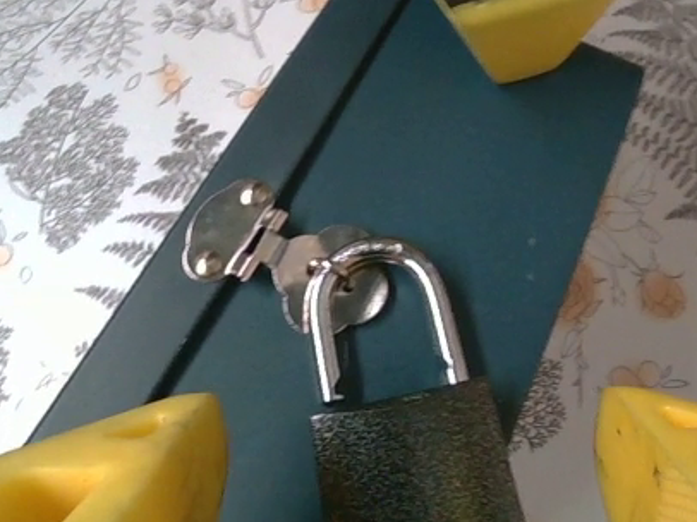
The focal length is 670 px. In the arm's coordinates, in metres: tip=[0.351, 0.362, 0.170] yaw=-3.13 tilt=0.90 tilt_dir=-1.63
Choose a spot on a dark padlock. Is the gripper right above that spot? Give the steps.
Dark padlock: at (409, 478)
Spot straight below the gripper: (404, 431)
Error right in the picture ~ 0.001 m
Error up in the picture ~ -0.007 m
Picture right, in the arm's axes = (cos(yaw), sin(yaw)) = (cos(-3.13), sin(-3.13)) = (-1.000, -0.012)
Picture up, in the arm's axes = (-sin(yaw), cos(yaw)) = (0.012, -1.000)
Move = error right * picture right + error up * picture up = 0.001 * (-1.000, -0.012) + (-0.007) * (0.012, -1.000) = (-0.001, 0.007) m
New position = tip + move = (0.351, 0.362) + (-0.001, 0.007) = (0.350, 0.369) m
Distance to move = sqrt((-0.001)**2 + 0.007**2) = 0.007 m
Lined up (within 0.02 m)? 0.007 < 0.02, so yes
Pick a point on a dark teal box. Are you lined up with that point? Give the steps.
Dark teal box: at (502, 169)
Spot straight below the gripper: (404, 431)
Error right in the picture ~ 0.023 m
Error up in the picture ~ 0.053 m
Picture right, in the arm's axes = (cos(yaw), sin(yaw)) = (cos(-3.13), sin(-3.13)) = (-1.000, -0.012)
Picture up, in the arm's axes = (-sin(yaw), cos(yaw)) = (0.012, -1.000)
Move = error right * picture right + error up * picture up = 0.023 * (-1.000, -0.012) + 0.053 * (0.012, -1.000) = (-0.022, -0.053) m
New position = tip + move = (0.351, 0.362) + (-0.022, -0.053) = (0.329, 0.309) m
Distance to move = sqrt((-0.022)**2 + (-0.053)**2) = 0.057 m
Lined up (within 0.02 m)? 0.057 >= 0.02, so no
